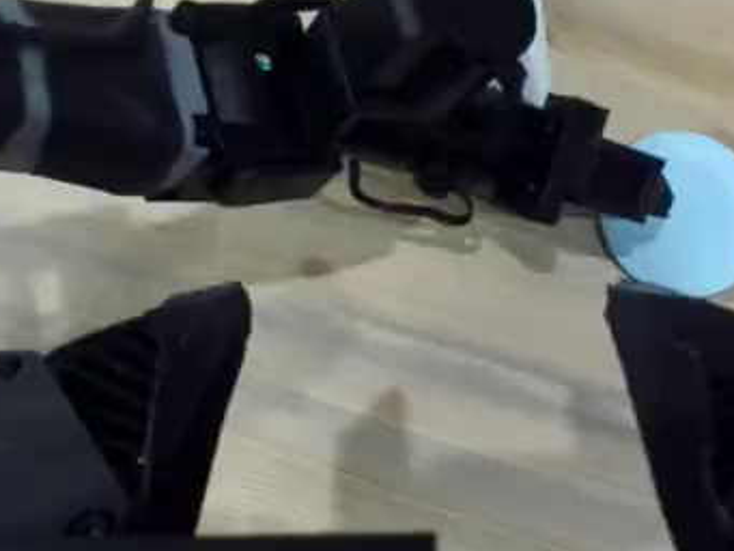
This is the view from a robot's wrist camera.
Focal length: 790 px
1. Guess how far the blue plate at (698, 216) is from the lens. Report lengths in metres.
approximately 0.515 metres
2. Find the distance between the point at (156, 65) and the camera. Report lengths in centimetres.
approximately 31.9 centimetres
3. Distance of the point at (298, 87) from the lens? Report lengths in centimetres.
approximately 34.7 centimetres
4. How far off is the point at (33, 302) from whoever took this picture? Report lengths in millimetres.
approximately 514 millimetres
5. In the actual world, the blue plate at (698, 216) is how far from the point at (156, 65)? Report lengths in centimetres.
approximately 36.7 centimetres
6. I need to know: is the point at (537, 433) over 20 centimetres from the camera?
yes
